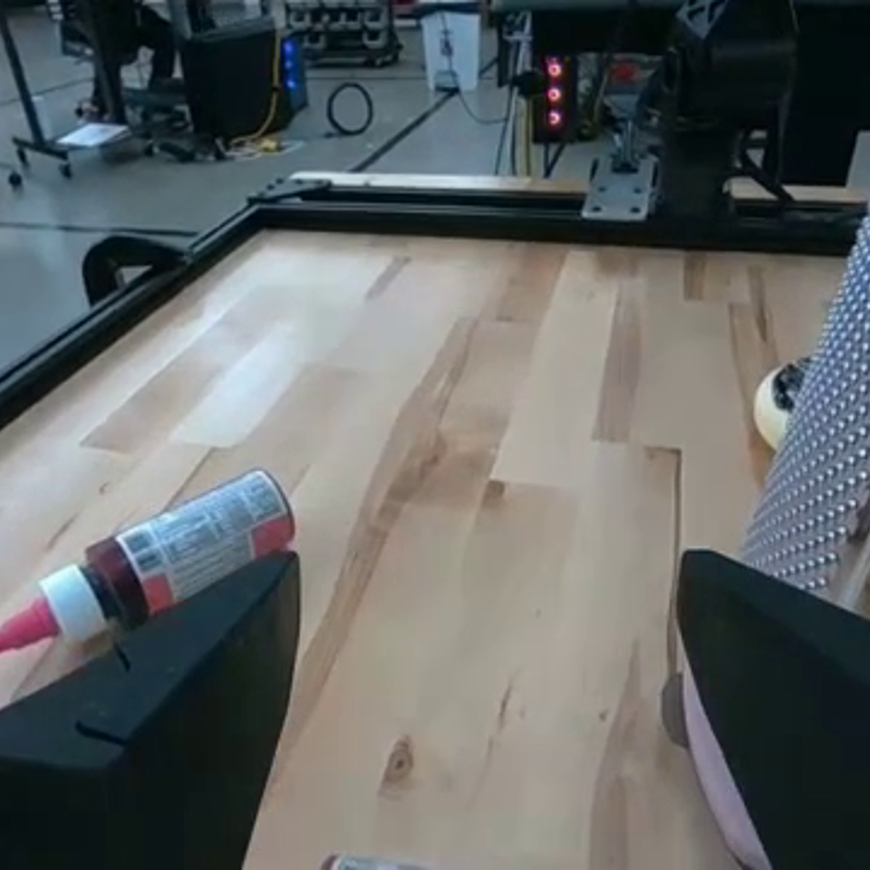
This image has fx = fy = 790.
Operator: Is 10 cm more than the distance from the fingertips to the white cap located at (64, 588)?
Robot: no
